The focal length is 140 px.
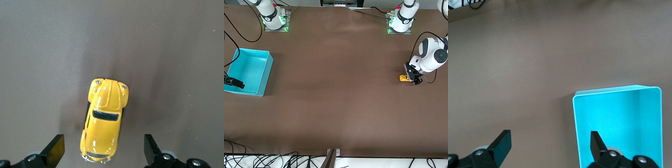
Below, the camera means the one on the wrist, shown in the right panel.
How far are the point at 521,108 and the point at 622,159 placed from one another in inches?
17.64

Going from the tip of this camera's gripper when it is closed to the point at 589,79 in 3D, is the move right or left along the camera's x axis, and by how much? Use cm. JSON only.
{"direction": "right", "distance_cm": 10.7}

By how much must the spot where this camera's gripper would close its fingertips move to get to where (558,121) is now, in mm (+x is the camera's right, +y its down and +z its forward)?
(2, 77, 335)

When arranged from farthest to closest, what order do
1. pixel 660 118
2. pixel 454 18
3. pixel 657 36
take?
pixel 454 18, pixel 657 36, pixel 660 118

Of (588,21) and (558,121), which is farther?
(558,121)

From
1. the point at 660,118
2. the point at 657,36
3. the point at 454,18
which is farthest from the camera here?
the point at 454,18

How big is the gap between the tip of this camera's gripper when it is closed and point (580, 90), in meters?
0.324

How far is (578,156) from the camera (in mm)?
512

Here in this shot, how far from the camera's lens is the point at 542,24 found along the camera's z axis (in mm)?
455

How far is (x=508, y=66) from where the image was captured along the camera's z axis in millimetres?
485

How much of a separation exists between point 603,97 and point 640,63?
0.165m

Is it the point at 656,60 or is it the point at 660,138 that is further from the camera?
the point at 656,60

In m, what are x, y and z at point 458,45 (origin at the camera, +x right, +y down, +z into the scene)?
(-0.375, -0.142, 0.489)

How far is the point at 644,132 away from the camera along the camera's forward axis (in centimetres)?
44.3

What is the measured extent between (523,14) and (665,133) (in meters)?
0.637

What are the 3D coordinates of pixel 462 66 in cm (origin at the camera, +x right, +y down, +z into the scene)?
(-36.4, -6.8, 49.8)

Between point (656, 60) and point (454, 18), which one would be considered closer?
point (656, 60)

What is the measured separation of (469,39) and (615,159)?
574mm

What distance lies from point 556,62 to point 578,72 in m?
0.084

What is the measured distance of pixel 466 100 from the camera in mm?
516

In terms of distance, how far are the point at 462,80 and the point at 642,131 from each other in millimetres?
675

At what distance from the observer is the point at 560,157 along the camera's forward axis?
51.9cm

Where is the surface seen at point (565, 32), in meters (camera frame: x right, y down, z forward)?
(0.015, -0.173, 0.452)

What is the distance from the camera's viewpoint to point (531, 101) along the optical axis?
496 millimetres

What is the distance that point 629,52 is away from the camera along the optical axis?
44.5 centimetres

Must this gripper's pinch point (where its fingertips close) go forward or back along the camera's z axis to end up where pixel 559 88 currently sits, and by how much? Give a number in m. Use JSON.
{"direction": "forward", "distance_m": 0.317}

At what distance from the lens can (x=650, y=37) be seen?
433mm
